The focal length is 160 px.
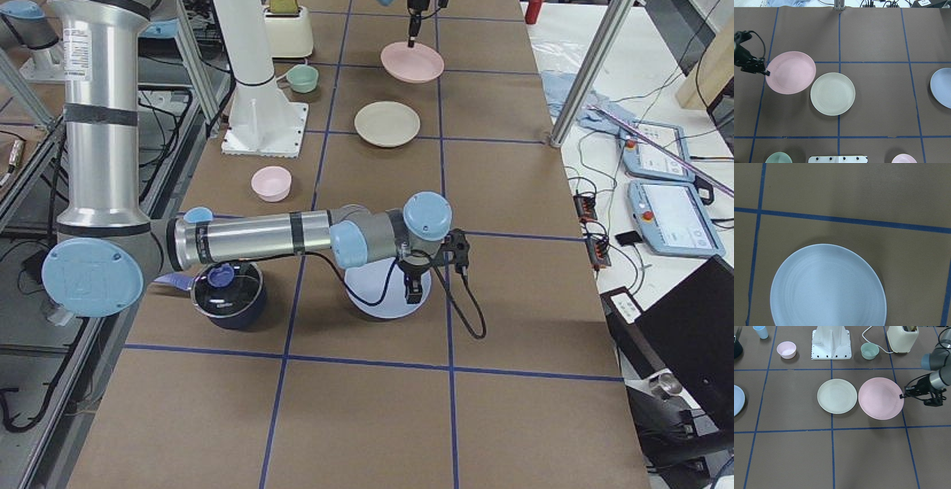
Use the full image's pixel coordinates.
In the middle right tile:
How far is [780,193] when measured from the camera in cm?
34.2

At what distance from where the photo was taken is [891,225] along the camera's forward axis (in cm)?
29.9

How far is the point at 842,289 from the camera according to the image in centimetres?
31.5

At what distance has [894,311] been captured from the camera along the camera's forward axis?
30.2 cm

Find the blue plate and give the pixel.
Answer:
(829, 288)

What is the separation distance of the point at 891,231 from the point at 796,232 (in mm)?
198

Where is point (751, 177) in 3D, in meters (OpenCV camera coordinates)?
(-0.208, -0.151, 0.356)

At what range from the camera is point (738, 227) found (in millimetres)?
365

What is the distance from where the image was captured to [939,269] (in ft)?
0.934

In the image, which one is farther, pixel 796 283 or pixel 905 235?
pixel 796 283

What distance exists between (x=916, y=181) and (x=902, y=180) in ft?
0.083

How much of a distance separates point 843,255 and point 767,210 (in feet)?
0.658

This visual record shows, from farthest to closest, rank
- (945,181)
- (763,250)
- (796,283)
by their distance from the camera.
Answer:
(763,250) > (796,283) > (945,181)

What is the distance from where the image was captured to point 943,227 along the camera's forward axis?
11.10 inches

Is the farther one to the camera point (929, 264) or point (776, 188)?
point (776, 188)

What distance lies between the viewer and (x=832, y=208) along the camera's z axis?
0.320 metres

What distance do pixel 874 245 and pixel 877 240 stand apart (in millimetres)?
12

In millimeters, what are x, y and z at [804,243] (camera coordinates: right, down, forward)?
(-82, -1, 334)
